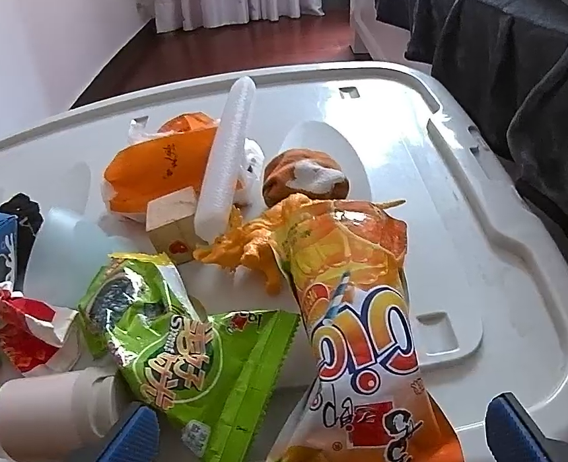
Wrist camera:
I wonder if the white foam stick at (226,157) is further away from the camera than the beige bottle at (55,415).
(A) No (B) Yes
(B) Yes
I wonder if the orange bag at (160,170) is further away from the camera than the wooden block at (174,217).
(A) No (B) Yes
(B) Yes
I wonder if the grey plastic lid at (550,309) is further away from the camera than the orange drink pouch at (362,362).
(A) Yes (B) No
(A) Yes
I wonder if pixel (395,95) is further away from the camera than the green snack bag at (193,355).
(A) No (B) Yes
(B) Yes
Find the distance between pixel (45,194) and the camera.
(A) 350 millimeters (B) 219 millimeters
(A) 350 millimeters
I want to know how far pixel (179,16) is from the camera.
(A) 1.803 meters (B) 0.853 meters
(A) 1.803 meters
